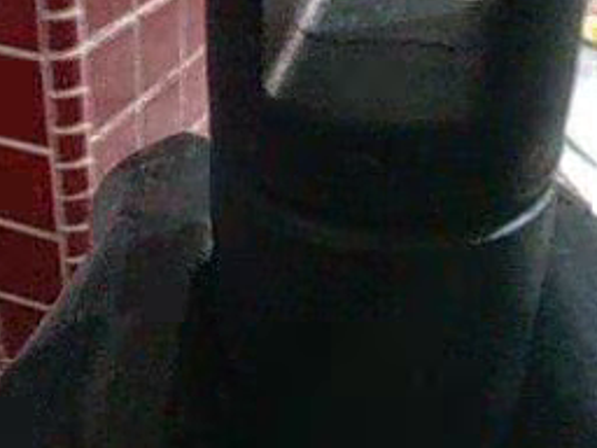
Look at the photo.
**Order pixel <516, 376> and pixel <183, 5> by distance to the camera: which is closest? Format: JSON**
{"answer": "pixel <516, 376>"}

**I'm checking: pixel <33, 89> further than 20 cm from the camera? Format: JSON**
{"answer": true}

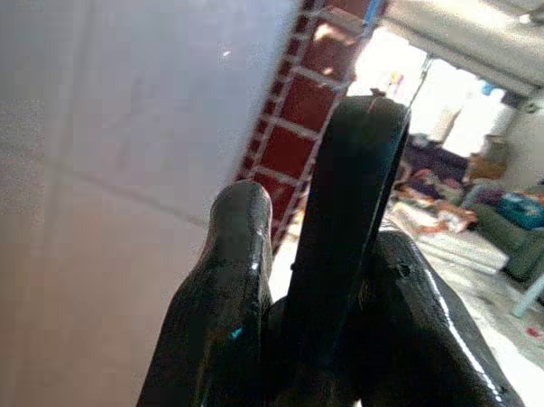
**Order pixel <118, 210> and pixel <250, 43> by distance to the camera: which is closest? Format: JSON**
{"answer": "pixel <250, 43>"}

**I'm checking: pixel <211, 112> further than 70 cm from the camera? Format: JSON**
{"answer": false}

